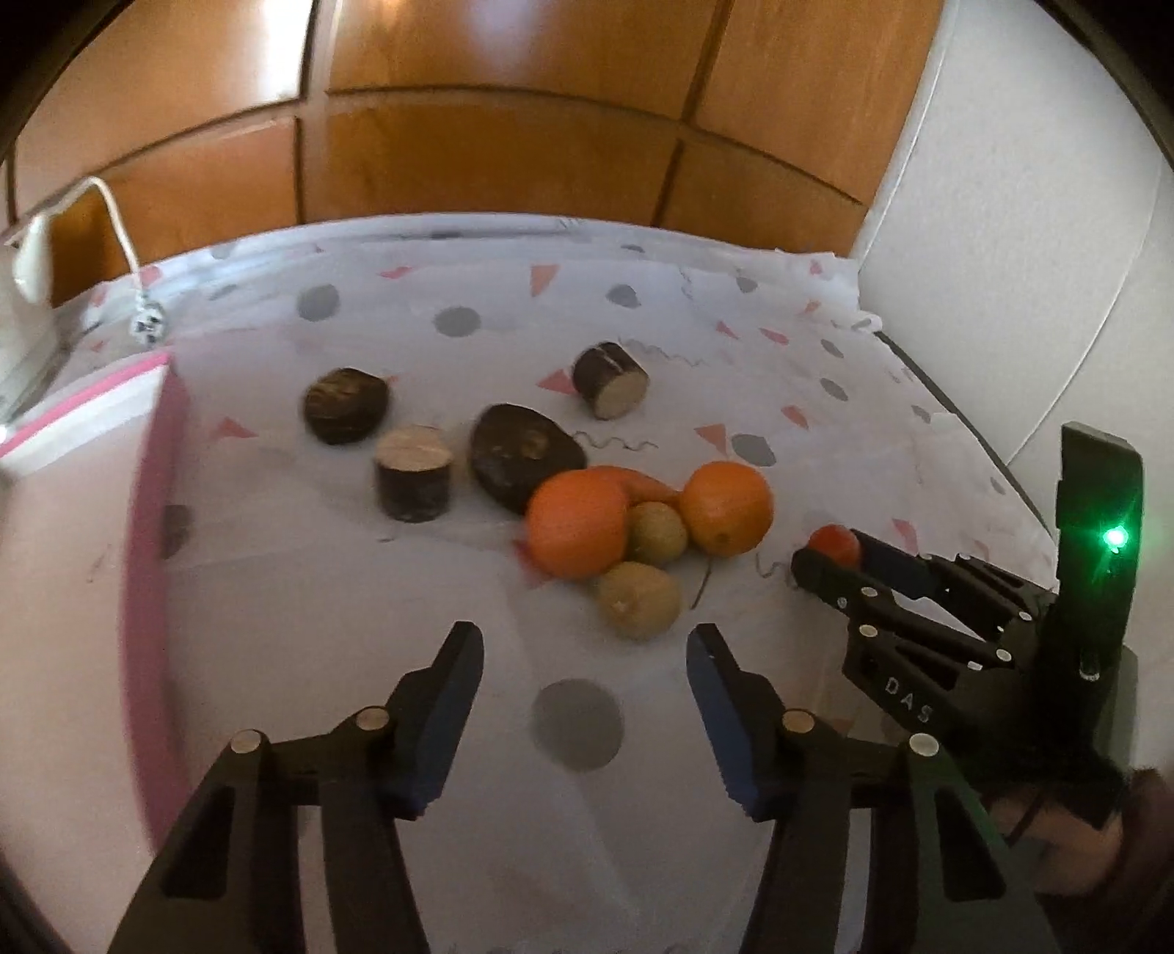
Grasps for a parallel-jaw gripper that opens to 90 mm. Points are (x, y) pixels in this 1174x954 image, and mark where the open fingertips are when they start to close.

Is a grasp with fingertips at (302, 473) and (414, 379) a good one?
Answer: Yes

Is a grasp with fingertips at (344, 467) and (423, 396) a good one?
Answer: No

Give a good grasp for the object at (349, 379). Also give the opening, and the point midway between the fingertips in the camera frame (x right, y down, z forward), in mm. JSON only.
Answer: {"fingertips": [[285, 429], [412, 399]], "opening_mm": 65, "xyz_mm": [-112, -46, 191]}

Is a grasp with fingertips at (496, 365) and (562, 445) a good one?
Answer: No

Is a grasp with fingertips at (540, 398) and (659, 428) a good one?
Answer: No

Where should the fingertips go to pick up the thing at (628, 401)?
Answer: [[552, 374], [662, 406]]

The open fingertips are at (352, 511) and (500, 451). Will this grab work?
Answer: No

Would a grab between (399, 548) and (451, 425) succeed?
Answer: Yes

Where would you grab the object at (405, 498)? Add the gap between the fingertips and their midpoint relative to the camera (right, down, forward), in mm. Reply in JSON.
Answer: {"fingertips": [[416, 547], [420, 422]], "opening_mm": 70, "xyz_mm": [-68, -14, 175]}

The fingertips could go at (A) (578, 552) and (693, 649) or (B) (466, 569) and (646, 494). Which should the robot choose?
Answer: B

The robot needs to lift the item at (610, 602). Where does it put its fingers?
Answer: [[489, 559], [632, 502]]

